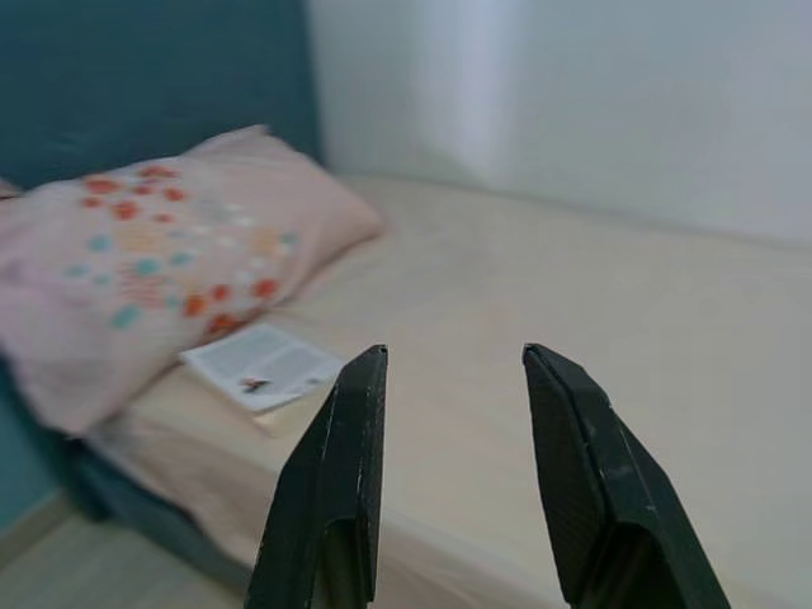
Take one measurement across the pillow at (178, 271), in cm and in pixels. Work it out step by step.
True size ≈ 31.6 cm
Edge pixels: (112, 171), (220, 334)
Size in pixels = √((220 − 112)² + (334 − 171)²) = 196 px
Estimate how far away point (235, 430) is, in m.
0.628
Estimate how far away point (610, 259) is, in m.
0.901
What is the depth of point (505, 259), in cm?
91.7
